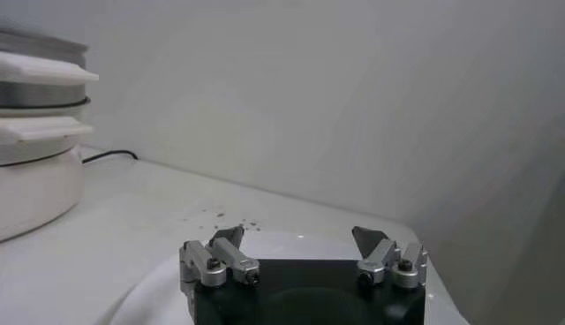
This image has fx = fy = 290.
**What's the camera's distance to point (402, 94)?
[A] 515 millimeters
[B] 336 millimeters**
A

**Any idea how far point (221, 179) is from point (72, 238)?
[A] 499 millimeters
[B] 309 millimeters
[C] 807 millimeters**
B

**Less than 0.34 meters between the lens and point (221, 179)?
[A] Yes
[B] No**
B

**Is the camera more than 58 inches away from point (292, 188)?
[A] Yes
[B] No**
B

